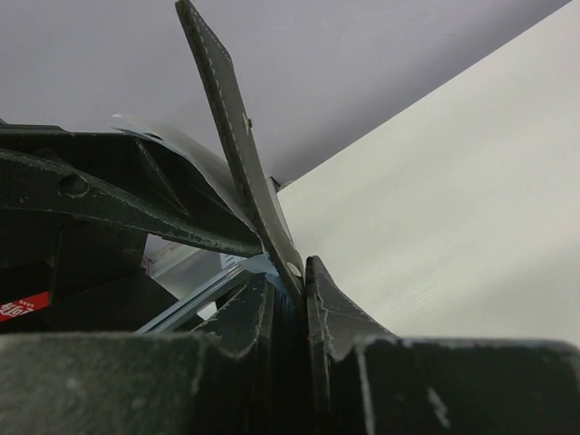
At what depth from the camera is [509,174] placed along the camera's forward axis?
18.27 inches

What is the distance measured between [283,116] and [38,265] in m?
0.482

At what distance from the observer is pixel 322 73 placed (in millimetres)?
582

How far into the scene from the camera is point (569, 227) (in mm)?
400

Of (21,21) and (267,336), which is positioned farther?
(21,21)

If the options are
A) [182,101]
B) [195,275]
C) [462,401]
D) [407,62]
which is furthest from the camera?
[195,275]

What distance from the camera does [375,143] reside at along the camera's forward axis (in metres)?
0.606

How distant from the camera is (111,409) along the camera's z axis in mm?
31

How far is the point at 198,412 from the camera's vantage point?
3.1 centimetres

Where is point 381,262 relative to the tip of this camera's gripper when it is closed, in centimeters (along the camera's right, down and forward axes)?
(11.6, 4.0, 34.6)

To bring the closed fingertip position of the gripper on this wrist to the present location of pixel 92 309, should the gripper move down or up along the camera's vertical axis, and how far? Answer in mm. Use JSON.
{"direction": "down", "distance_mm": 27}

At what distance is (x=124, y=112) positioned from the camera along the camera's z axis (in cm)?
55.0

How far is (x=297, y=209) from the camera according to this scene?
622 millimetres

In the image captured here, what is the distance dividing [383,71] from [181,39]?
11.87 inches

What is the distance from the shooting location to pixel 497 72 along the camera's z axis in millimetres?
550

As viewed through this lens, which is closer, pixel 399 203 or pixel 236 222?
pixel 236 222

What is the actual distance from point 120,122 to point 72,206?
0.463 metres

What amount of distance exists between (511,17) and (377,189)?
1.122ft

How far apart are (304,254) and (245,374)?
0.523 metres

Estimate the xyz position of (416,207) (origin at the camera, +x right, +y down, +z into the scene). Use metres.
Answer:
(0.166, -0.014, 0.509)

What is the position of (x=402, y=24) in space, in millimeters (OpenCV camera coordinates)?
(162, -277, 557)

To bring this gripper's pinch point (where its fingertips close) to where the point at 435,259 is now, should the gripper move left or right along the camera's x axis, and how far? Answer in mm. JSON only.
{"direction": "right", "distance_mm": 171}

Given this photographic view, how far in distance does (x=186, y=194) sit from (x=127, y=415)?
151 mm

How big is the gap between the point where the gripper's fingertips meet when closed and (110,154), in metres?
0.092

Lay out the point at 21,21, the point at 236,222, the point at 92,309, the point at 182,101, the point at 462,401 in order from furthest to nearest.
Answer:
1. the point at 182,101
2. the point at 21,21
3. the point at 92,309
4. the point at 236,222
5. the point at 462,401

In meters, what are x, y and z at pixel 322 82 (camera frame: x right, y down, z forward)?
(0.049, -0.203, 0.592)
